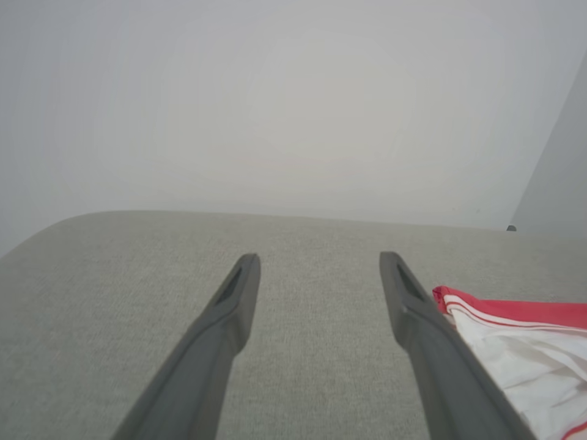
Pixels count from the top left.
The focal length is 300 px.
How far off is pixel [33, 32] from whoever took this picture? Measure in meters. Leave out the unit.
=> 0.535
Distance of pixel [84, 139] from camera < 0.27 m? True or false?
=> false
